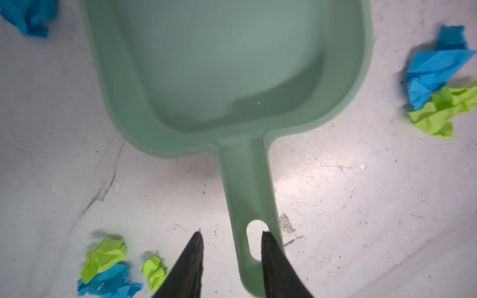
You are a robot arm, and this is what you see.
Which appears later when sweeping across the photo from right to left, the blue scrap near (429, 67) or the green dustpan near (219, 77)? -> The green dustpan.
If the picture were rotated 270 degrees clockwise, would the green dustpan near (219, 77) appear above or below the blue scrap near (429, 67)? -> Below.
